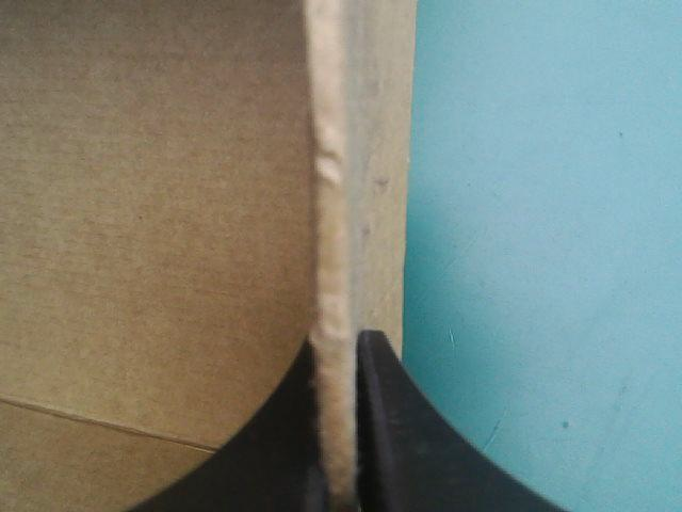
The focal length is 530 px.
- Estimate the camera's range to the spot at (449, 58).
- 0.344 m
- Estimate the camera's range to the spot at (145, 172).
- 0.170 m
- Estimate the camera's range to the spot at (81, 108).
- 0.169 m
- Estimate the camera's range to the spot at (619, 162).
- 0.311 m
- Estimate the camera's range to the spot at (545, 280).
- 0.312 m
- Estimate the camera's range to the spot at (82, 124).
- 0.170 m
